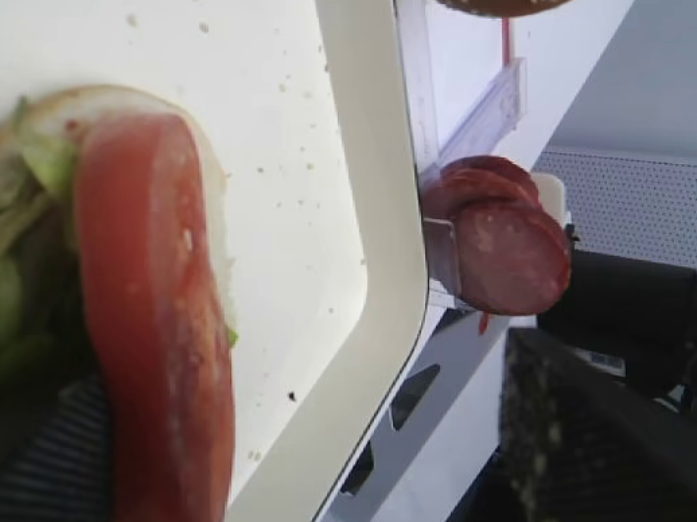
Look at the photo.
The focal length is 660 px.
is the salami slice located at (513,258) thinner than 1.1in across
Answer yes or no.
No
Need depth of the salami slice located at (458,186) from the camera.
The depth of the salami slice located at (458,186) is 10.6in.
